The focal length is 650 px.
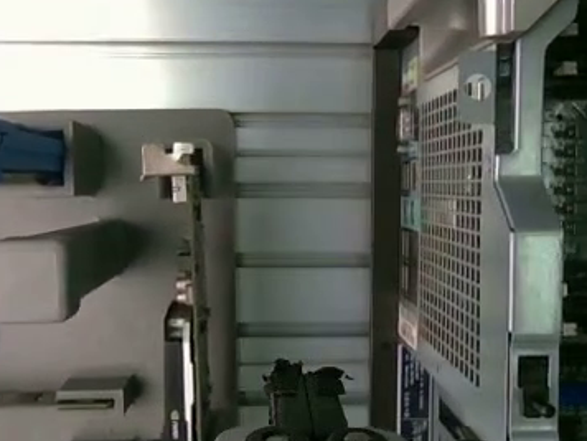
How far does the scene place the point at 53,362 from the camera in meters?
0.362

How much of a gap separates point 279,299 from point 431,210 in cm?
11.4

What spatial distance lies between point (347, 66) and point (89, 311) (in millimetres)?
199

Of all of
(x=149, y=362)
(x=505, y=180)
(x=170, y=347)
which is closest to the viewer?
(x=505, y=180)

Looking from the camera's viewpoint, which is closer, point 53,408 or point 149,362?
point 53,408

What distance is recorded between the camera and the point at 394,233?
1.165 ft

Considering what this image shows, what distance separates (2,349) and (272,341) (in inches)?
6.00

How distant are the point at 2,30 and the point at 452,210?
26.5 centimetres

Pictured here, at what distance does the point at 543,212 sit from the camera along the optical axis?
0.691ft

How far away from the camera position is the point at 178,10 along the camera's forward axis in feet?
1.173

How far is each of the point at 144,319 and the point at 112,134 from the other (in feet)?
0.344

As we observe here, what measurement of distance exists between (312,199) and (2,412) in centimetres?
21.2

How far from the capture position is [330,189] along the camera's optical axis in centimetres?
36.9

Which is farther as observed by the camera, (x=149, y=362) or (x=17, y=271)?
(x=149, y=362)

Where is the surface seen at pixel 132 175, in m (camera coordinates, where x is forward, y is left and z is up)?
(0.358, 0.090, 0.025)

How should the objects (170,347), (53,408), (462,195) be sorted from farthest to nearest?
(53,408)
(170,347)
(462,195)

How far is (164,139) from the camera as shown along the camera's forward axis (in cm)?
35.8

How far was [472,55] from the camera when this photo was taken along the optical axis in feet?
0.711

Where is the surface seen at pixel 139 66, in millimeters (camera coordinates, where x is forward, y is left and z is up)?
(358, 87, 86)

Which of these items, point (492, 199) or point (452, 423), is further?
point (452, 423)

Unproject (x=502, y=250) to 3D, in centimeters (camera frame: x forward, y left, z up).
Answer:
(21.2, -6.7, -0.9)

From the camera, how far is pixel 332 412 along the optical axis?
135mm

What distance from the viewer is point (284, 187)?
1.210ft
